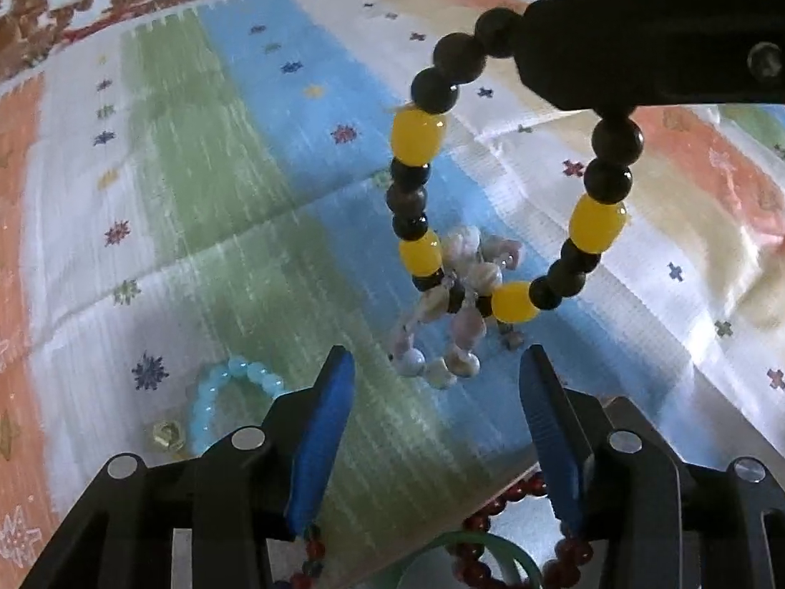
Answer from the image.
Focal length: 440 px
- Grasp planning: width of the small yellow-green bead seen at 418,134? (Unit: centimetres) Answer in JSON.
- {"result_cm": 1.2}
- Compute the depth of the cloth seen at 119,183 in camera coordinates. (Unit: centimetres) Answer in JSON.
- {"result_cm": 27.9}
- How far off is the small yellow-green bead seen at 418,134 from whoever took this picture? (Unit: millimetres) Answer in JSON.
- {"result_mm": 95}
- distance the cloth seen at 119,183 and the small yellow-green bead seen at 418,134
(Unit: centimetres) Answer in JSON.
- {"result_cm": 30.8}
